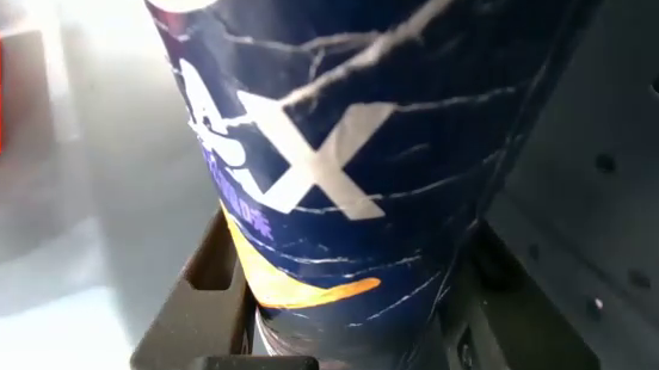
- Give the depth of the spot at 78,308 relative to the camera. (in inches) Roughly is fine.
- 8 in.
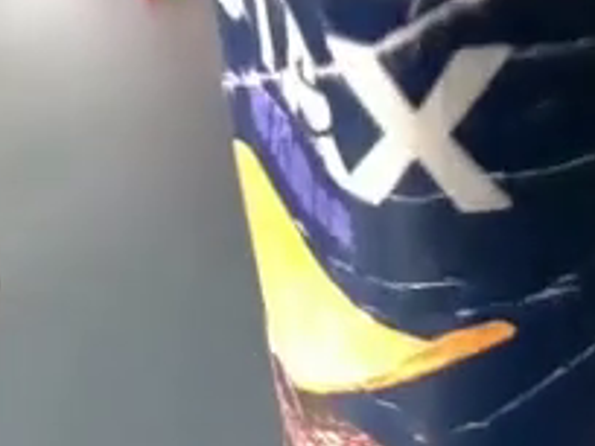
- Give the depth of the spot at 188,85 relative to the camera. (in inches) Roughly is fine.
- 12 in.
